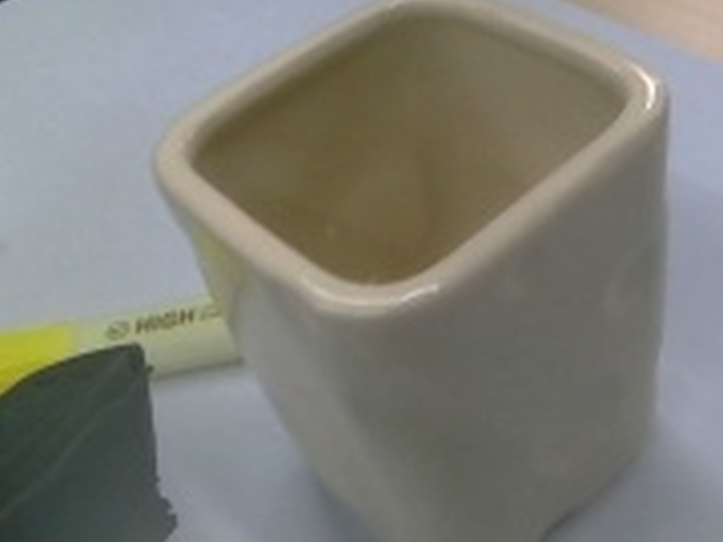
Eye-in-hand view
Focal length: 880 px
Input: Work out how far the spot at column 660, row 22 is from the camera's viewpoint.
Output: Roughly 39.7 cm.
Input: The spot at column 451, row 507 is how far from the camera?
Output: Roughly 17.5 cm.
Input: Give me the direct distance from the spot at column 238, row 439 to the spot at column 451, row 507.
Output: Roughly 9.7 cm.
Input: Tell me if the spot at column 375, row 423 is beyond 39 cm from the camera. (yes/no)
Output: No.
